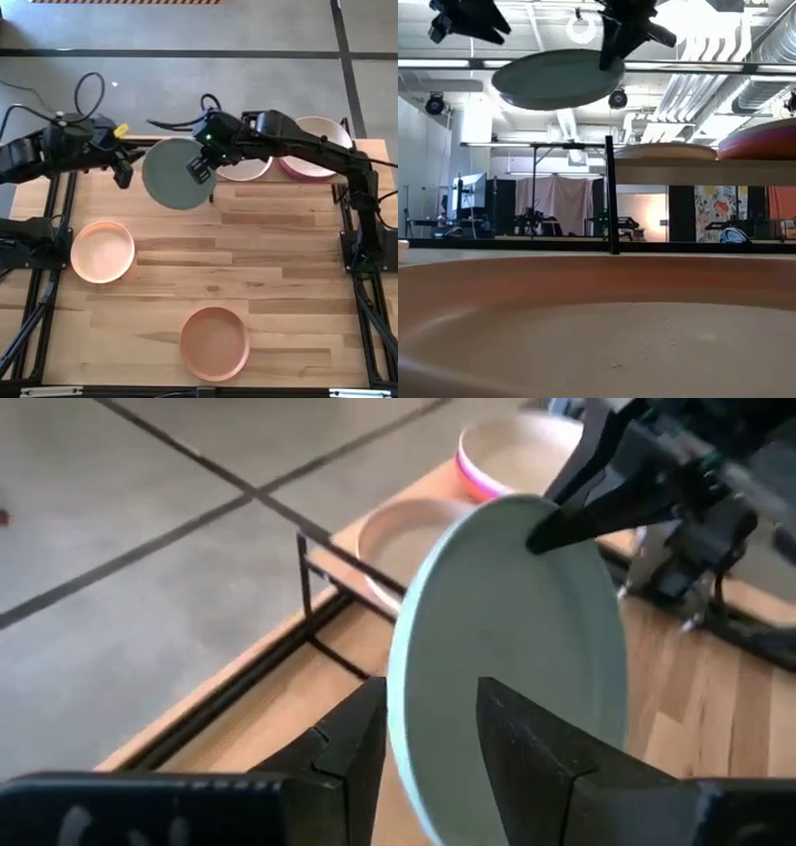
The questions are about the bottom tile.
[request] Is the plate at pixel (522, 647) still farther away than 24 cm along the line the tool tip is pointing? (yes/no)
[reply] no
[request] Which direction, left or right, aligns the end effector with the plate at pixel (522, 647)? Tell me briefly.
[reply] To reach the plate at pixel (522, 647), the hand has to go right.
